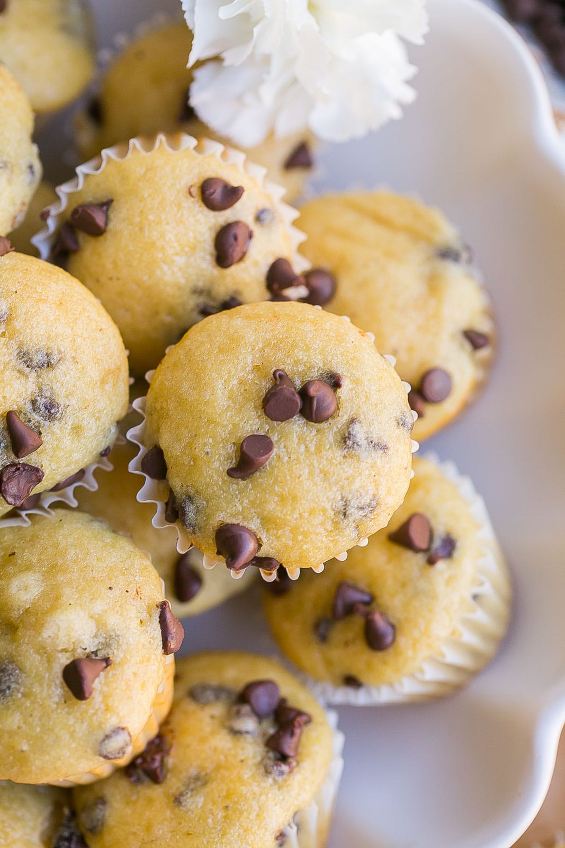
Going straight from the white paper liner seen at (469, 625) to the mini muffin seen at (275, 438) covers 0.07 m.
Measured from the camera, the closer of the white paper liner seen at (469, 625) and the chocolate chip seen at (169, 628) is the chocolate chip.
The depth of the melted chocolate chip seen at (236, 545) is 0.18 m.
